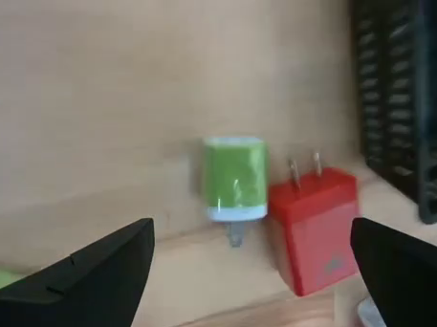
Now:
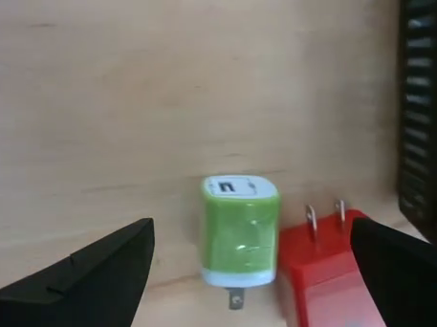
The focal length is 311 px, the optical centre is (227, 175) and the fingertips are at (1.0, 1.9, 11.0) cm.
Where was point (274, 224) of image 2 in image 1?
[263, 167]
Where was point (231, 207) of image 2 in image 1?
[227, 150]
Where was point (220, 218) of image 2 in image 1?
[218, 160]
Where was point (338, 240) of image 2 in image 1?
[317, 185]
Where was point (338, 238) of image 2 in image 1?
[317, 184]
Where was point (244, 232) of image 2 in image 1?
[239, 172]
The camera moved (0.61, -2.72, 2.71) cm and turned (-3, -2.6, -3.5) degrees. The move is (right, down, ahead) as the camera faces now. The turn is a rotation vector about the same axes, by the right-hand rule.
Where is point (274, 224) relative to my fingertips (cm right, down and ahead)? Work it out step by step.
Match in image 1: (263, 167)
Lens distortion: small
Without the rotation = (263, 167) rotated by (3, 2.6, 3.5) degrees = (278, 153)
Disparity in y = 153 − 224 = -71 px
Pixels from centre = 153 − 175 = -22 px
Depth = (focal length × move down − pixels from centre × move ahead) ÷ disparity = (311 × (-2.72) − (-22) × 2.71) ÷ (-71) = (-845.92 − (-59.62)) ÷ (-71) = -786.3 ÷ (-71) = 11.1 cm
Right of the camera = (x − centre x) × depth ÷ focal length = (274 − 227) × 11.1 ÷ 311 = 1.7 cm
Down from the camera = (y − centre y) × depth ÷ focal length = (224 − 175) × 11.1 ÷ 311 = 1.7 cm
From the fingertips = (right, down, depth) − fingertips = (1.7, 1.7, 11.1) − (1.0, 1.9, 11.0) = (0.7, -0.2, 0.1) cm
Would the fingertips close on that exact spot? yes
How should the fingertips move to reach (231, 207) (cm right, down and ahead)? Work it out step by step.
Match in image 1: (227, 150)
Lens distortion: small
Without the rotation = (227, 150) rotated by (3, 2.6, 3.5) degrees = (243, 134)
Disparity in y = 134 − 207 = -73 px
Pixels from centre = 134 − 175 = -41 px
Depth = (focal length × move down − pixels from centre × move ahead) ÷ disparity = (311 × (-2.72) − (-41) × 2.71) ÷ (-73) = (-845.92 − (-111.11)) ÷ (-73) = -734.81 ÷ (-73) = 10.1 cm
Right of the camera = (x − centre x) × depth ÷ focal length = (231 − 227) × 10.1 ÷ 311 = 0.1 cm
Down from the camera = (y − centre y) × depth ÷ focal length = (207 − 175) × 10.1 ÷ 311 = 1.0 cm
From the fingertips = (right, down, depth) − fingertips = (0.1, 1.0, 10.1) − (1.0, 1.9, 11.0) = (-0.9, -0.9, -0.9) cm
Would the fingertips close on that exact spot? maybe
